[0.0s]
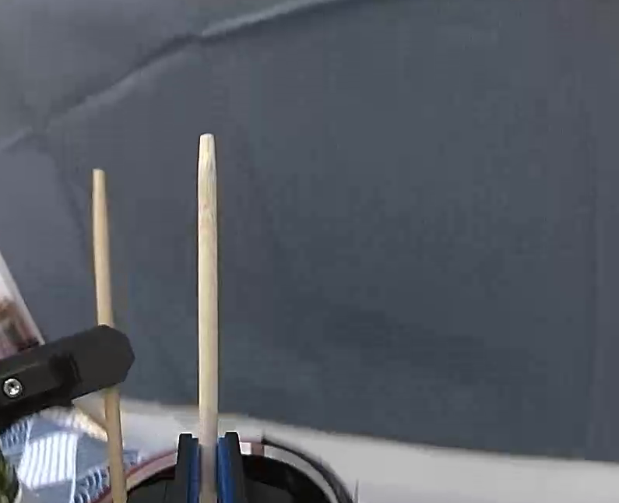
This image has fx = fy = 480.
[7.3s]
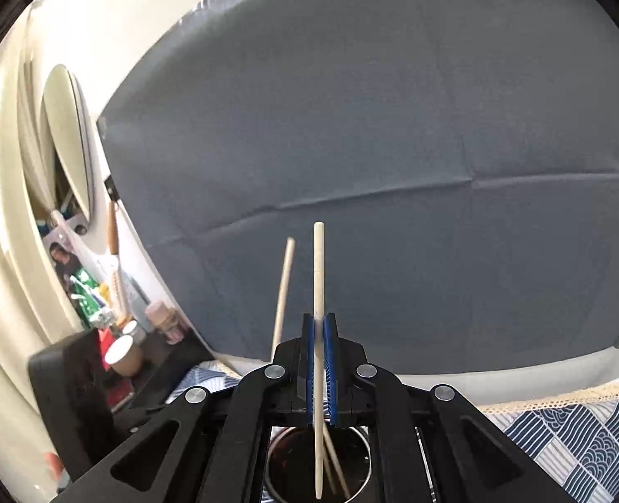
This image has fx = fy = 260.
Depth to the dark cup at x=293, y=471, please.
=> 18.9 centimeters
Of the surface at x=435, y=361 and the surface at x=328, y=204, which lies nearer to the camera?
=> the surface at x=328, y=204
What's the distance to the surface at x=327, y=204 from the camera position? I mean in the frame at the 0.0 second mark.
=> 28.2 centimeters
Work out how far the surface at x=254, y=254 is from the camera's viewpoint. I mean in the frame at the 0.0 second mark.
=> 32.0 centimeters
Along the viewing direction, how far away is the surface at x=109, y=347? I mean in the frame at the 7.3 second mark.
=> 46.1 centimeters
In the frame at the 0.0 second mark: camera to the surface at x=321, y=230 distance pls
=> 29.2 centimeters
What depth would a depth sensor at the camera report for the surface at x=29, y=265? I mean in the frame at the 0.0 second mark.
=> 45.1 centimeters
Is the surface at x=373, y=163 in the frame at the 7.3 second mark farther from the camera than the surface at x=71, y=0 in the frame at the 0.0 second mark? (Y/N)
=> N
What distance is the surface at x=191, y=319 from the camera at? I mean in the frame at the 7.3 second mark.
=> 53.8 centimeters
